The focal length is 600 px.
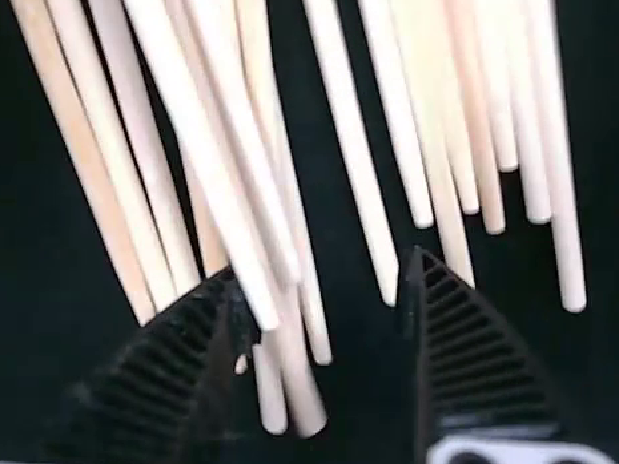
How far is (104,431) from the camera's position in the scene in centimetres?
8.9

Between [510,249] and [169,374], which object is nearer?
[169,374]

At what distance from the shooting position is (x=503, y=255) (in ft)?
0.494

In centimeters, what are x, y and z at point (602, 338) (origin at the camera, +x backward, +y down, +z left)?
(-16.5, 2.8, -7.9)

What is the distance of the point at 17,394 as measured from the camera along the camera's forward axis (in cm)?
14.3

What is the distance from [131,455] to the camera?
8.5 centimetres

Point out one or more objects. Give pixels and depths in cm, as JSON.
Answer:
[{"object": "chopsticks", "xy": [273, 128], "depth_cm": 12.8}]

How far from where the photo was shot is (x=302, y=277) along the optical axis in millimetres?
143

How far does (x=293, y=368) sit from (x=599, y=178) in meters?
0.087

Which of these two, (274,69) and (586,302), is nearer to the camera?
(274,69)

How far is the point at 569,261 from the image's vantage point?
0.491 feet

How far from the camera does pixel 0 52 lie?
11.6 cm

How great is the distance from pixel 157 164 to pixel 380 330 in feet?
0.224

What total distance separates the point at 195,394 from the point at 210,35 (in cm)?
6.3

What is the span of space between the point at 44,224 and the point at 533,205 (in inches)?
4.34

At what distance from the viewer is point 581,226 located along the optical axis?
5.95 inches

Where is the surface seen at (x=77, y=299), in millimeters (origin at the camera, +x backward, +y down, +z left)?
(-137, 15, 52)

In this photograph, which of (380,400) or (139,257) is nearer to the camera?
(139,257)
